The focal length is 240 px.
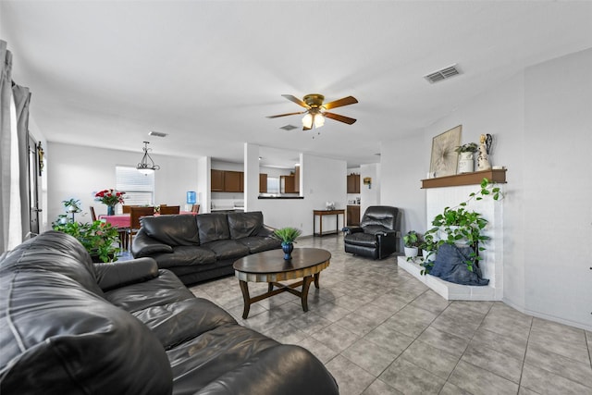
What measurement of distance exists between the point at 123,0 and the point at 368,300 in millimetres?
3383

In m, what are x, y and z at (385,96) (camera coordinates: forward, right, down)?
(3.05, 1.14, -1.28)

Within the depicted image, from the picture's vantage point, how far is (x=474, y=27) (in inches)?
72.4

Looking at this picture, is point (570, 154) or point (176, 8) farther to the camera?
point (570, 154)

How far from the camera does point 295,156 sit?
7.18m

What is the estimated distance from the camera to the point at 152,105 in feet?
11.0

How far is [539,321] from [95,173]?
856 cm

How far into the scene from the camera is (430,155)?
416 cm

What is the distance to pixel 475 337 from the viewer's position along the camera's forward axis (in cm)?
202

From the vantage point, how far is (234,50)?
2.11 metres

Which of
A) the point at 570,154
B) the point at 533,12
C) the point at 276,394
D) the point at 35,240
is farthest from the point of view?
the point at 570,154

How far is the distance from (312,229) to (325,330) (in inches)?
195

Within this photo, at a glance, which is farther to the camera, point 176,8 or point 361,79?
point 361,79

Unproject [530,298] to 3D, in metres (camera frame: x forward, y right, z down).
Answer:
(2.41, 2.36, 1.02)

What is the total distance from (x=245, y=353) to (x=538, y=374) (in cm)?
199

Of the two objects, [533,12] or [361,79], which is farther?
[361,79]

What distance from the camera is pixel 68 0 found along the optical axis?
1581mm

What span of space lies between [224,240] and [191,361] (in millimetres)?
2977

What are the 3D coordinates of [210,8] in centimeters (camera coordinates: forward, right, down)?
(166, -59, -131)

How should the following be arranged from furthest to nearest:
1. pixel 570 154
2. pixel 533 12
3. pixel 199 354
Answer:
pixel 570 154, pixel 533 12, pixel 199 354

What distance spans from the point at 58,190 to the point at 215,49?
20.2 ft

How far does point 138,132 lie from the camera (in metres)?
4.74

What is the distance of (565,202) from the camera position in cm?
222
